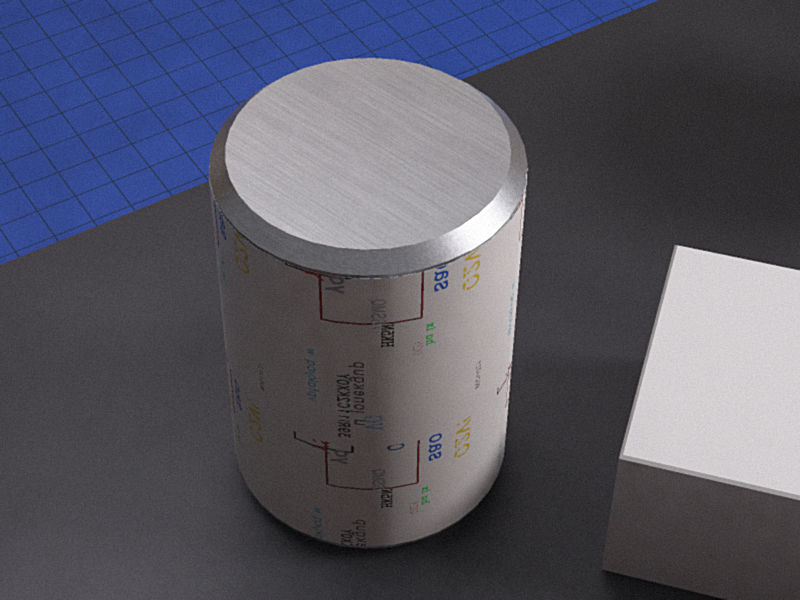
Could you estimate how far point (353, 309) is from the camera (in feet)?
1.28

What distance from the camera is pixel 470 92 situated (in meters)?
0.42

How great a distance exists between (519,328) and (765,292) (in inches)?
3.27

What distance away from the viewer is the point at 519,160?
406 millimetres

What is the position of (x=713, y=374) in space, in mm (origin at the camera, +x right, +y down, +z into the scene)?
(79, 19, 441)

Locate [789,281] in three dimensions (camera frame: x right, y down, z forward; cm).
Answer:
(10.3, -0.5, 46.3)

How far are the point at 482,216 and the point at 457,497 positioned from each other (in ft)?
0.31

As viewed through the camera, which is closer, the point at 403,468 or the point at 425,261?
the point at 425,261

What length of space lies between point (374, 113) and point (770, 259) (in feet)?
0.57

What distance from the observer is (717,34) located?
24.10 inches

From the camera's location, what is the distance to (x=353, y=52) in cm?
172.0

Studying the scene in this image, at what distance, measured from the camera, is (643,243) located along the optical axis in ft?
1.77

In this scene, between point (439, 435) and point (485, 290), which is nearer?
point (485, 290)

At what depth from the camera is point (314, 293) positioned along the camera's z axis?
1.278 ft

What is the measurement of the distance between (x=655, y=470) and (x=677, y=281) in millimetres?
62

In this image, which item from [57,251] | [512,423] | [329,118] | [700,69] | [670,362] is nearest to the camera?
[329,118]

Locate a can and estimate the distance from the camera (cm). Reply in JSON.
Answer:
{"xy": [368, 295], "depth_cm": 38.7}

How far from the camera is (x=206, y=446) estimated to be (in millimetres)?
485
